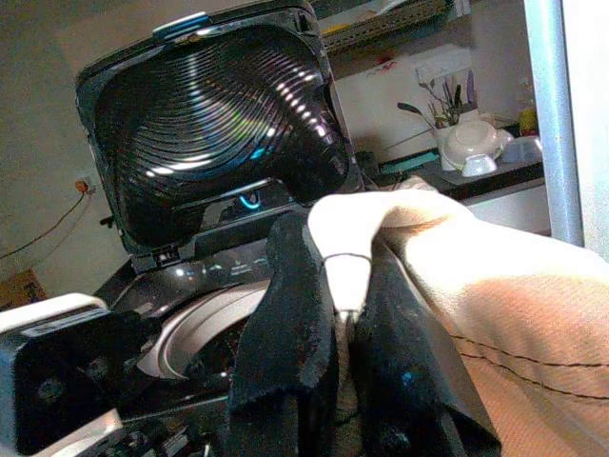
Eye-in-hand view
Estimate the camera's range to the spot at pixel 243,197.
About 0.750 metres from the camera.

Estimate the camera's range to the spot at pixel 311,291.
About 0.066 metres from the camera.

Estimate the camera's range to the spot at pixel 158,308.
About 0.782 metres from the camera.

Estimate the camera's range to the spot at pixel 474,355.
About 0.079 metres from the camera.

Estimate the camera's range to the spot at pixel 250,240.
About 0.772 metres from the camera.

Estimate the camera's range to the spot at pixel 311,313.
About 0.062 metres from the camera.

